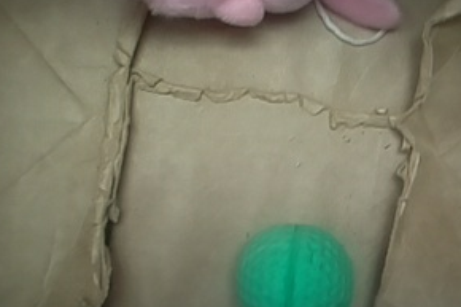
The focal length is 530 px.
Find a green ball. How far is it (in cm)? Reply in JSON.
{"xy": [294, 272], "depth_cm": 16.7}
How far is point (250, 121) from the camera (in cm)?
20.1
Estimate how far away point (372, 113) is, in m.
0.198
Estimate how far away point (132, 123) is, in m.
0.202
